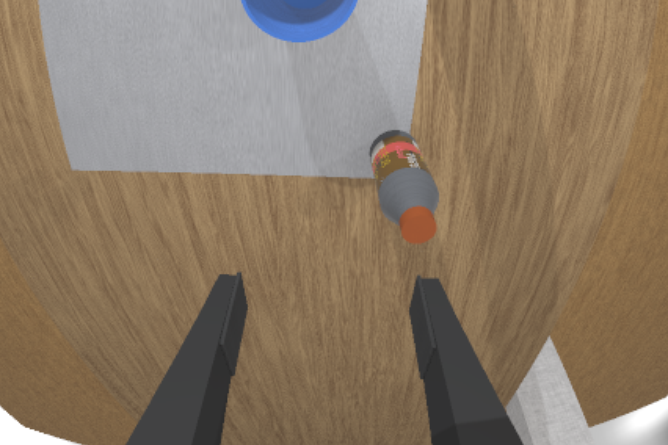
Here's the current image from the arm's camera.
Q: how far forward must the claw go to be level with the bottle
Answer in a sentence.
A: The approach-axis offset between the TCP and the bottle is 0.205 m.
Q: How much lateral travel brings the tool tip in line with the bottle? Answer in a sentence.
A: Measured left/right from the fingertips, the bottle sits 0.062 m right.
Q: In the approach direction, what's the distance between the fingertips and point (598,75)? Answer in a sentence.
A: The along-axis distance from the fingertips to point (598,75) works out to 0.317 m.
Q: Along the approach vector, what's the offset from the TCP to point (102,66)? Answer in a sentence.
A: In the gripper's forward direction, the gap from the tips to point (102,66) measures 0.303 m.
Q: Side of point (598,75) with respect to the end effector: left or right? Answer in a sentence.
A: Relative to my fingers, point (598,75) is on my right.
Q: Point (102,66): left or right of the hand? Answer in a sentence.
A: To reach point (102,66), the hand has to go left.
